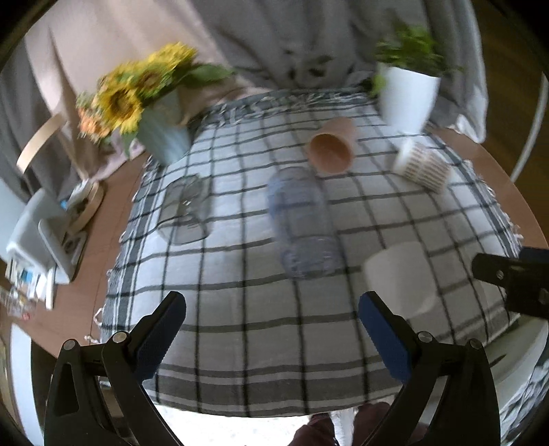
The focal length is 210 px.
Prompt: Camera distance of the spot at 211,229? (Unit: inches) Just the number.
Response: 11.7

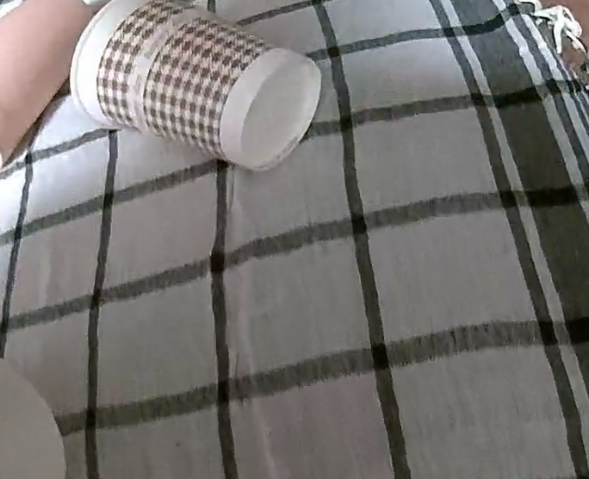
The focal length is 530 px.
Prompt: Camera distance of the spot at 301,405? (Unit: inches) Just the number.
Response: 6.8

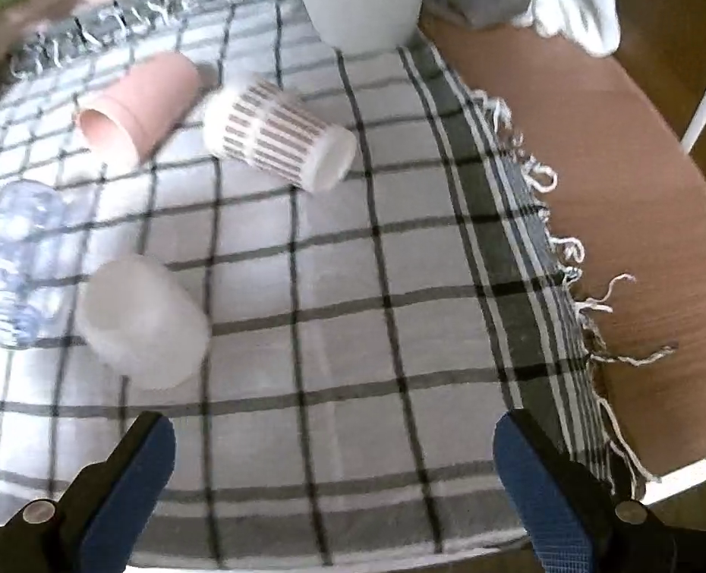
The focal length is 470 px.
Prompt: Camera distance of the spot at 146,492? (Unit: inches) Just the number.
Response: 3.4

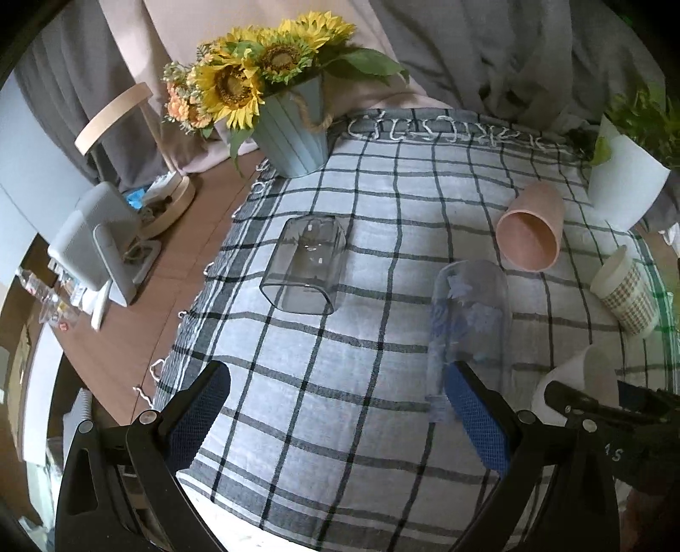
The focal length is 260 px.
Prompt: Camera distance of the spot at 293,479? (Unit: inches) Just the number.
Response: 7.2

